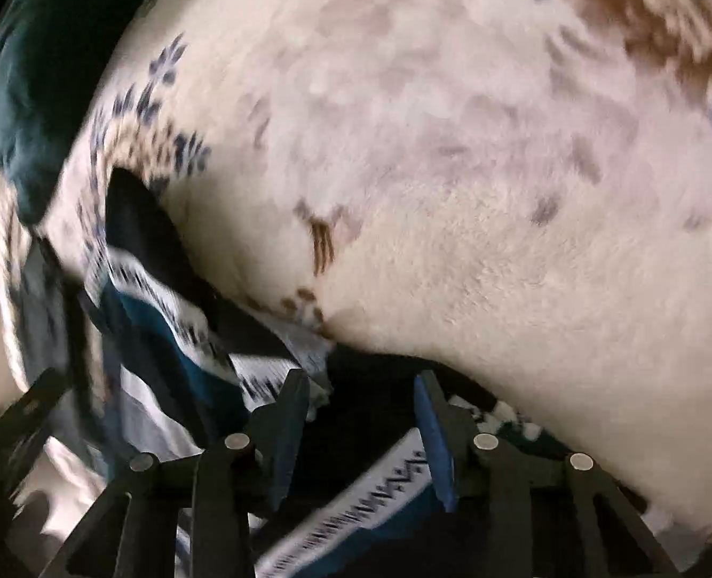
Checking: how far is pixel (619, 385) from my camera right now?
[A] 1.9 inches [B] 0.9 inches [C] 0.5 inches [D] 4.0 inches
D
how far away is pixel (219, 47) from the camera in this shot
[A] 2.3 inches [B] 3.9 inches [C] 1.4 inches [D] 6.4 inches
D
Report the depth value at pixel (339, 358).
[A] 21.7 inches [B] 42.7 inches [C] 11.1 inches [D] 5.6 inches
D
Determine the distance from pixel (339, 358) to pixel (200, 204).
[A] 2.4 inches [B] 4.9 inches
B
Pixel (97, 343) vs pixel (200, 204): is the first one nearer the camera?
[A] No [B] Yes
A
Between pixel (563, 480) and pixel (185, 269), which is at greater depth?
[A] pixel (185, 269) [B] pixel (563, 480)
A
